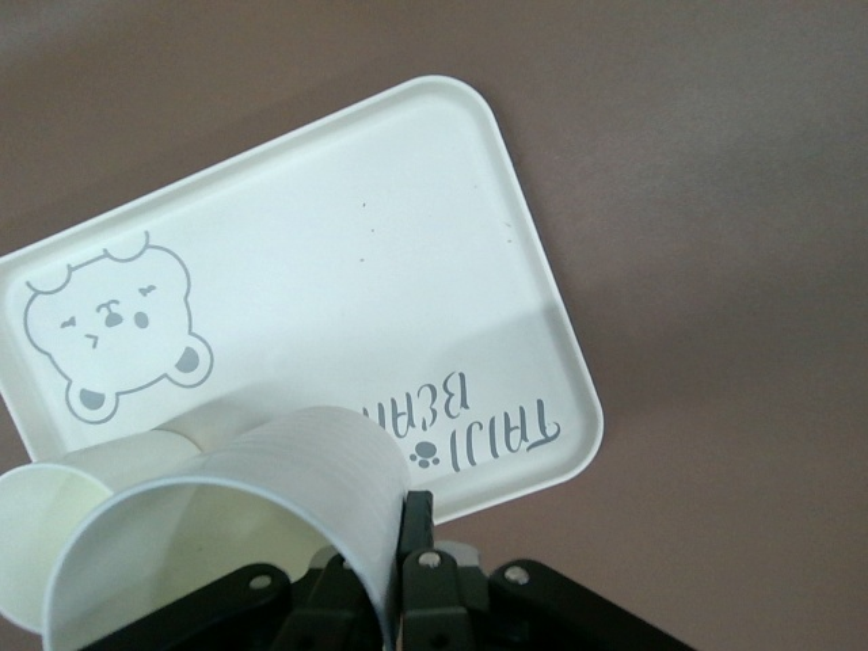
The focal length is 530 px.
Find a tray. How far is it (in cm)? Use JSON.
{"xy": [354, 263], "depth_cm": 28.4}
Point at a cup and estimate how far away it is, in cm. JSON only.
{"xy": [312, 480], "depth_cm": 11.3}
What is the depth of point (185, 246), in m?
0.289
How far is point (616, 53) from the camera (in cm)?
26.6
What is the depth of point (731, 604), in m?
0.290
